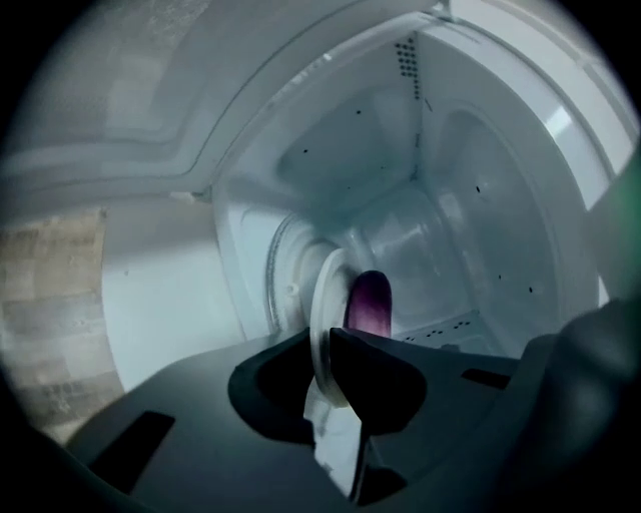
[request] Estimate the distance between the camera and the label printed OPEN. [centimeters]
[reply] Not found.
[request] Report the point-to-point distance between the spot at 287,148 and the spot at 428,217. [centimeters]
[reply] About 23.9 cm.
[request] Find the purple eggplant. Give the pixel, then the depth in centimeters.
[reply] 371,302, 13.1 cm
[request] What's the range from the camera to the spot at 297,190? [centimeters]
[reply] About 15.5 cm.
